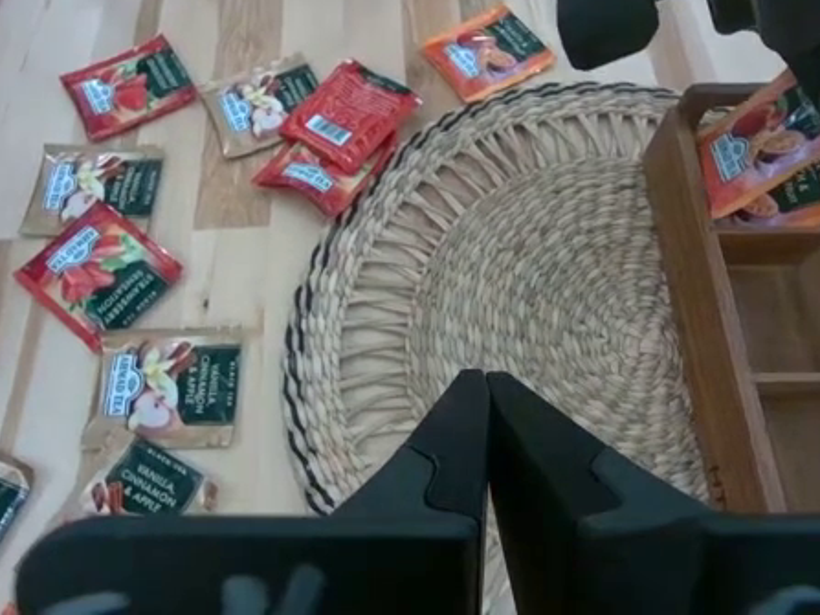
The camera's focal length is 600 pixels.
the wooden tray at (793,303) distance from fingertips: 0.29 metres
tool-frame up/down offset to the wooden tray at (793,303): 0.07 metres down
